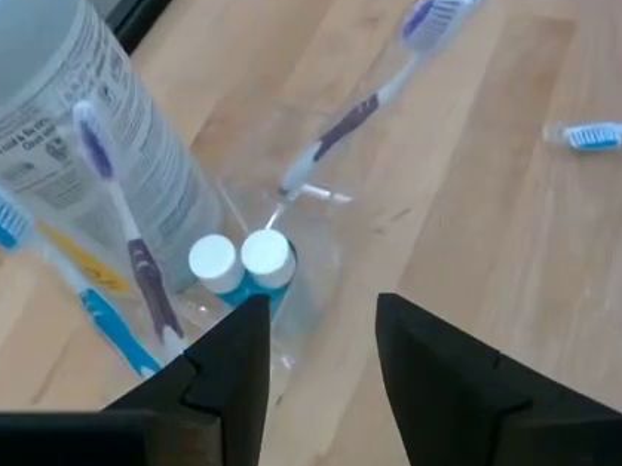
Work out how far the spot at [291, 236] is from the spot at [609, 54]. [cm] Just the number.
25.6
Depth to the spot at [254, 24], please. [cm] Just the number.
41.7
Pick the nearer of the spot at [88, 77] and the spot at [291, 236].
spot at [88, 77]
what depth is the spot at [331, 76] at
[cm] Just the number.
37.8
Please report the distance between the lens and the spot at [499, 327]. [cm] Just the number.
28.1
